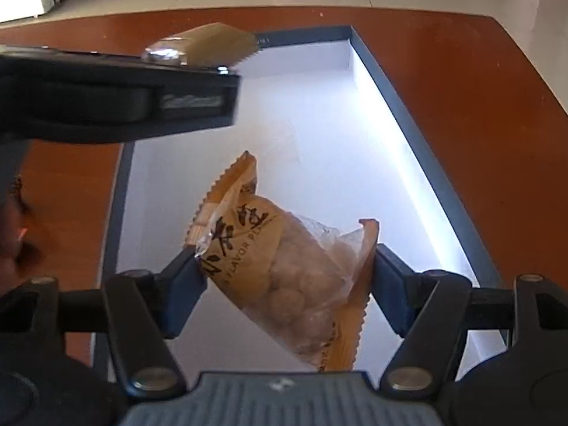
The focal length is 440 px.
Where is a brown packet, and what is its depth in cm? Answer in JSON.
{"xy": [298, 275], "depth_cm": 11.8}
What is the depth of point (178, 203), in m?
0.260
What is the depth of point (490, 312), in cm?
8.2
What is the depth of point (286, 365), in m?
0.184
